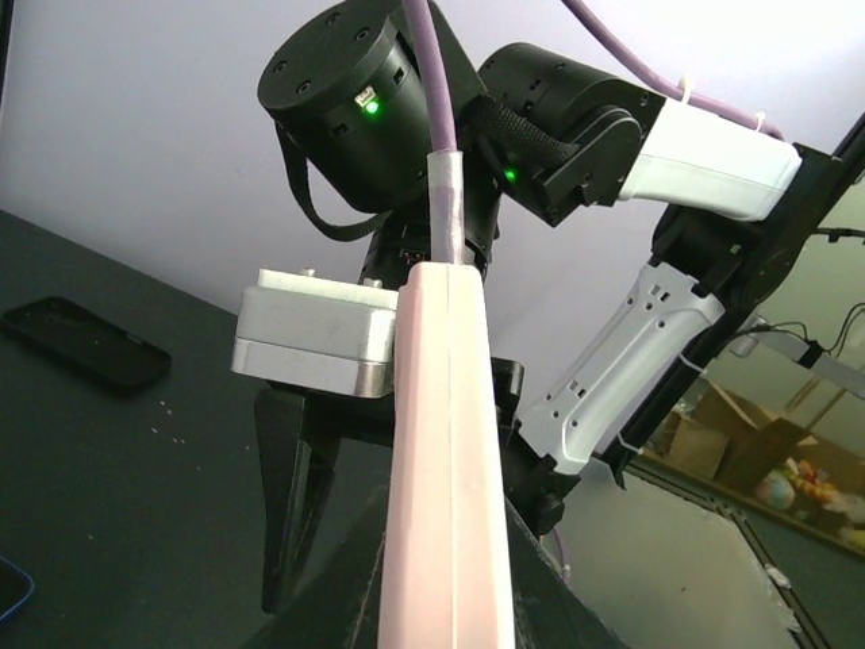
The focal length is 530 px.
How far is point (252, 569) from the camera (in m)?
0.420
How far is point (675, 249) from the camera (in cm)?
43.7
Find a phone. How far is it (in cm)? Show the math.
Position in the image: (58, 327)
Opposite edges: (18, 307), (155, 380)
Apparent size = √((155 - 18)² + (380 - 307)²) = 155 px
True size ≈ 15.9 cm
Distance from the camera = focal length · true size / apparent size = 530 · 15.9 / 155 = 54.4 cm
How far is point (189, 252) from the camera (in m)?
0.766
